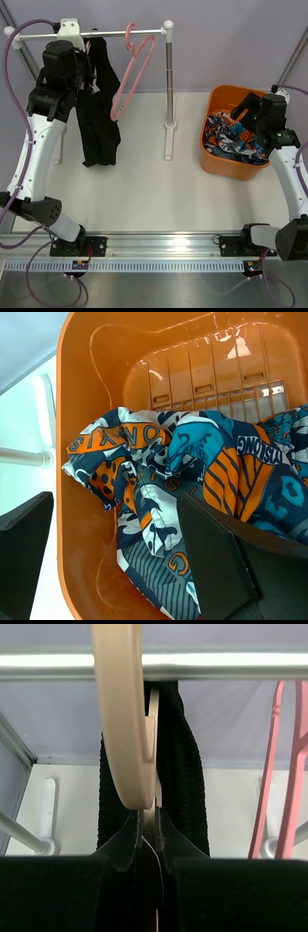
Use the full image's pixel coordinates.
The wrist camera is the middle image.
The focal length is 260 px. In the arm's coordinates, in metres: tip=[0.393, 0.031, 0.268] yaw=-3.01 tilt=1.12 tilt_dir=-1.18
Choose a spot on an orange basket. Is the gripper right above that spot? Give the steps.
Orange basket: pixel (93, 368)
Going straight down, the gripper lands at: (200, 505)
Gap right in the picture ≈ -0.110 m
Gap up in the picture ≈ 0.187 m
Picture right, in the arm's axes = (cos(yaw), sin(yaw)) = (cos(-3.01), sin(-3.01)) = (-0.991, -0.131)
Picture up, in the arm's axes = (-sin(yaw), cos(yaw)) = (0.131, -0.991)
Move = gap right · picture right + gap up · picture up = -0.110 · (-0.991, -0.131) + 0.187 · (0.131, -0.991) = (0.134, -0.171) m
Target = tip + move = (0.393, 0.031) + (0.134, -0.171) = (0.527, -0.140) m
Length of the move = √(0.134² + (-0.171)²) = 0.217 m
Lined up (within 0.02 m)? 0.217 ≥ 0.02, so no
